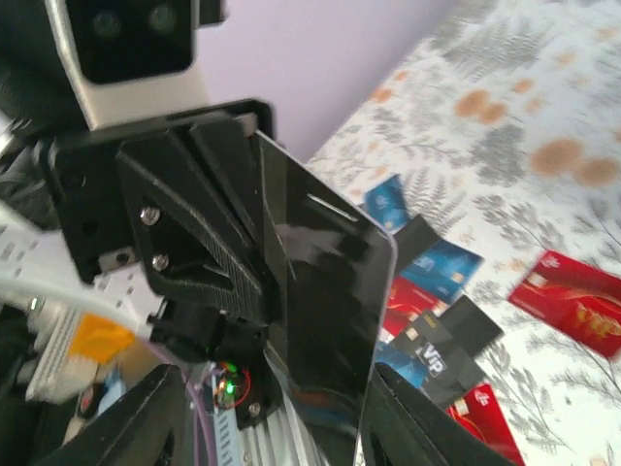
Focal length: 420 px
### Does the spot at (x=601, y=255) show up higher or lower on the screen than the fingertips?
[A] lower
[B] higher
B

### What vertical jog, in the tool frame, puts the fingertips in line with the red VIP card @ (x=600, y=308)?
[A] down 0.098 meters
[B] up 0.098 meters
A

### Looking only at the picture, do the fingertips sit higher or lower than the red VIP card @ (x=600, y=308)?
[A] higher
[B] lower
B

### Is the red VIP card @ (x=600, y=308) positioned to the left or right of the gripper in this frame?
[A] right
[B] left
A

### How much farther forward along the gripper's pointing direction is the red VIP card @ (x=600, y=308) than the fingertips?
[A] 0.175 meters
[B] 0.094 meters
A

